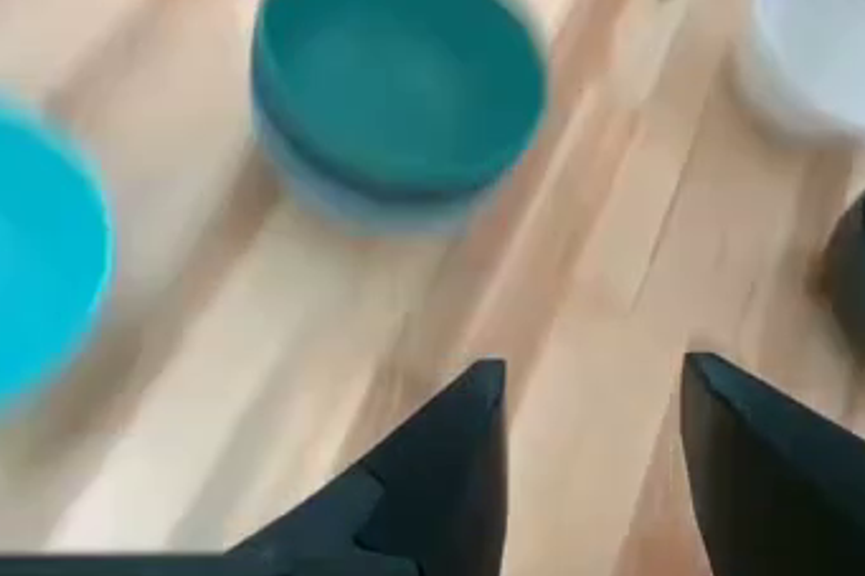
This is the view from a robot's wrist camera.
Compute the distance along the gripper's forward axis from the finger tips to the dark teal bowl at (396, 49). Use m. The dark teal bowl at (396, 49): 0.369 meters.
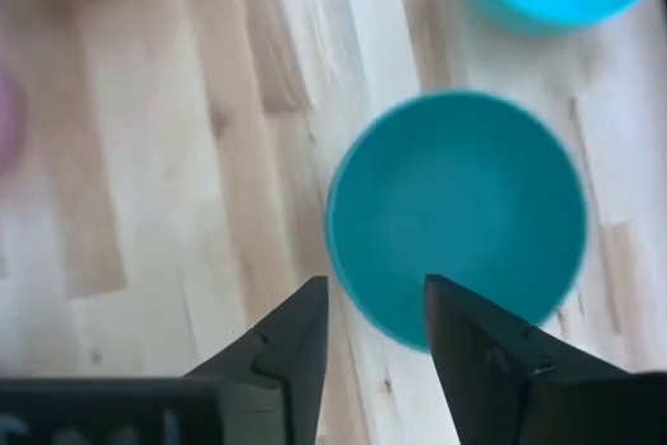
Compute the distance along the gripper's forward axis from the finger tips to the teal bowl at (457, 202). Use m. The teal bowl at (457, 202): 0.178 meters.
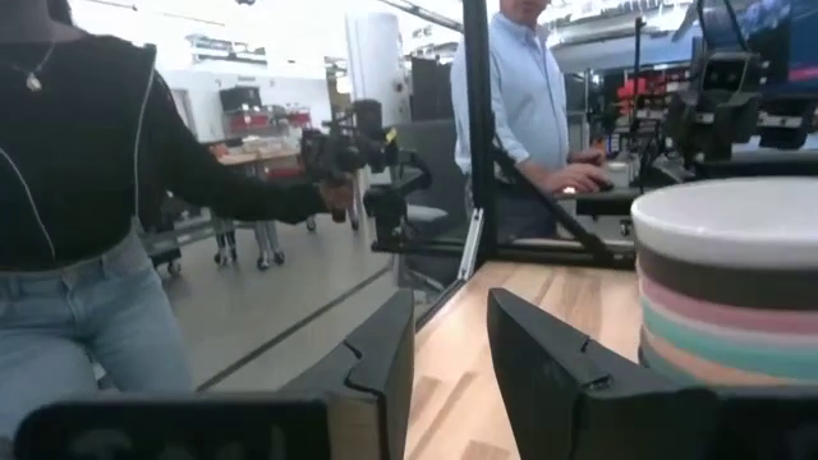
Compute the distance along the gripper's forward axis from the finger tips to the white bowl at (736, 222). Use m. The white bowl at (736, 222): 0.128 meters.
